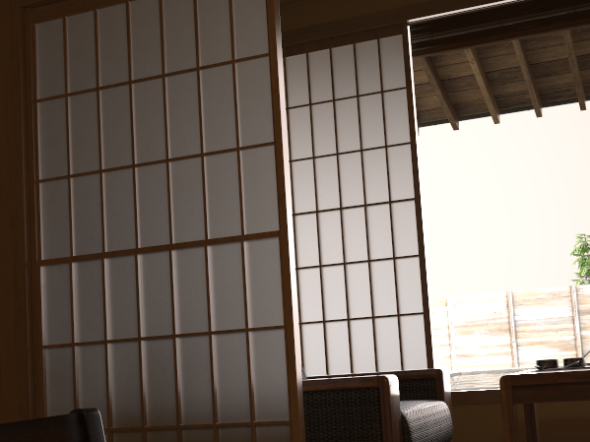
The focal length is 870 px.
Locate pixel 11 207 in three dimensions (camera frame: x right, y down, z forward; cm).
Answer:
(-100, -5, 317)

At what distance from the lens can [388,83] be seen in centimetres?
936

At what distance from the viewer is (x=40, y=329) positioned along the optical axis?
309 cm

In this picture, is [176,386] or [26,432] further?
[176,386]

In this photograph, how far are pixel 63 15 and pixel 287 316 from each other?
4.61 feet

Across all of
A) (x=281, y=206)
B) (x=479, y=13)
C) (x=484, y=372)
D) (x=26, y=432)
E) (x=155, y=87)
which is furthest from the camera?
(x=484, y=372)

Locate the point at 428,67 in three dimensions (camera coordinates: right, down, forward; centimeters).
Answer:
(83, -95, 543)

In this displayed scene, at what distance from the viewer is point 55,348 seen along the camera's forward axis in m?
6.67

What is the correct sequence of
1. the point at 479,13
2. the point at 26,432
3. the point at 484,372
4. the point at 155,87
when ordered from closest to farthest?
the point at 26,432, the point at 479,13, the point at 155,87, the point at 484,372

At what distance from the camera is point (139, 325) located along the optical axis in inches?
115

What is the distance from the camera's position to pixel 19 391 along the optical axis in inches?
120

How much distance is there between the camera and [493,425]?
4.03 metres

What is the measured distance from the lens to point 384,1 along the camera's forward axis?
14.8 feet

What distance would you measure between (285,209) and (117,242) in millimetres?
4041

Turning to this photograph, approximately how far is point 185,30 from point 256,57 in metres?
4.05

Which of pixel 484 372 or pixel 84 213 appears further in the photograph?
pixel 484 372

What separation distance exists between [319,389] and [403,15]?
2.24m

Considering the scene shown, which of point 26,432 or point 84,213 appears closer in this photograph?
point 26,432

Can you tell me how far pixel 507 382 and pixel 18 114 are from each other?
1.97 m

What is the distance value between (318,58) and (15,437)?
29.8 ft

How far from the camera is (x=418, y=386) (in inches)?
142

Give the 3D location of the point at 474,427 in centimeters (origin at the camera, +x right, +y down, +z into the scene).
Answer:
(85, 98, 407)

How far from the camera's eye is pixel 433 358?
4.20 m
